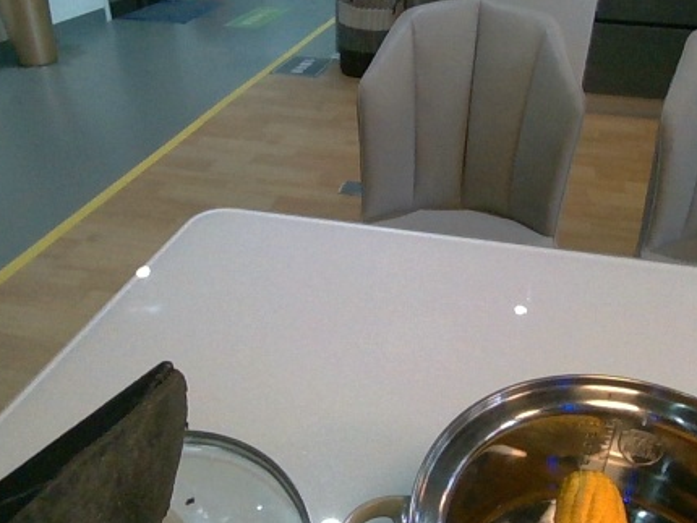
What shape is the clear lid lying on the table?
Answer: Round
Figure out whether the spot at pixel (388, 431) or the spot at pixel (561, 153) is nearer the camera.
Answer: spot at pixel (388, 431)
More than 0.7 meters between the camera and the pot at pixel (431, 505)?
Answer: no
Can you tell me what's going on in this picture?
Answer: A dark gripper finger reaches over a white table holding a shiny metal pot with corn inside and a glass lid, with padded chairs and a wood-look floor beyond.
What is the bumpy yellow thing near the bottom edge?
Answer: A piece of corn
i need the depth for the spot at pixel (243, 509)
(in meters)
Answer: 0.492
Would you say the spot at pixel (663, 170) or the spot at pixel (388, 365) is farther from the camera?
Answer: spot at pixel (663, 170)
